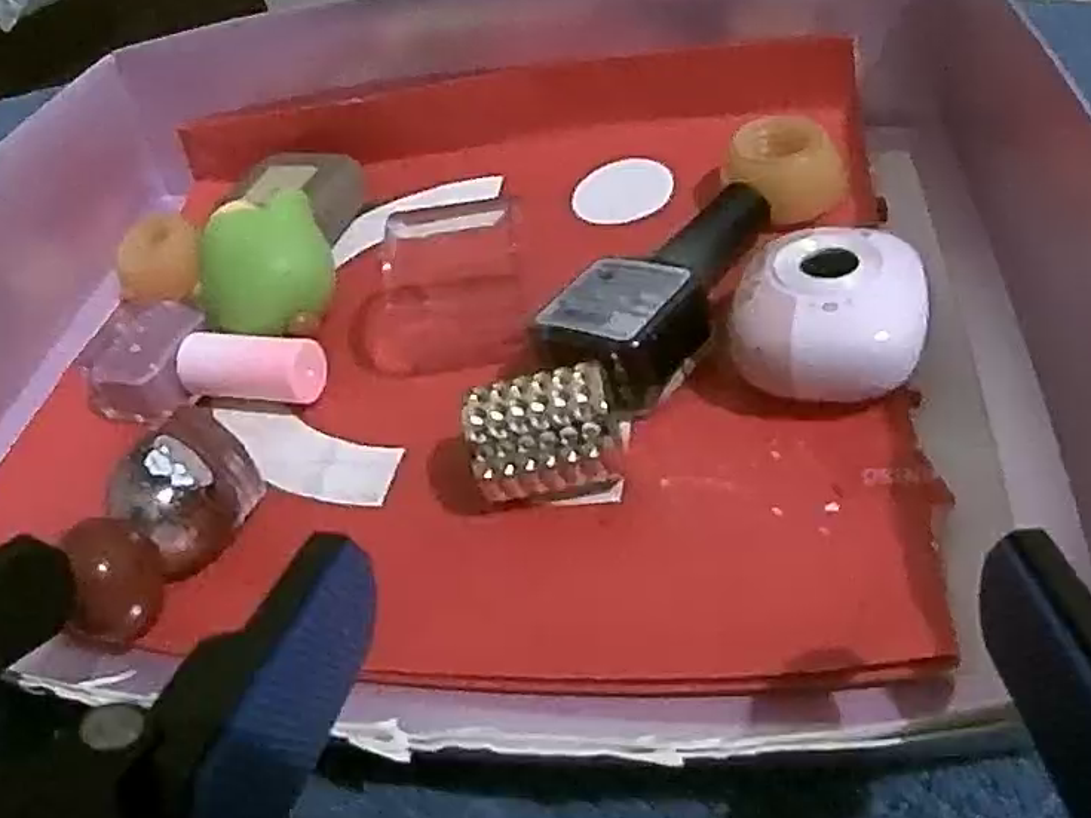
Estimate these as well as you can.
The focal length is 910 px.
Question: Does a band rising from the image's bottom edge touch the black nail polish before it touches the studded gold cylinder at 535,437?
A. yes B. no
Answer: B

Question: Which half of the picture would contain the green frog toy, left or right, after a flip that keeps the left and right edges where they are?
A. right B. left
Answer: B

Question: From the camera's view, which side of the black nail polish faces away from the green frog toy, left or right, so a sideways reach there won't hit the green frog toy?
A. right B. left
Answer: A

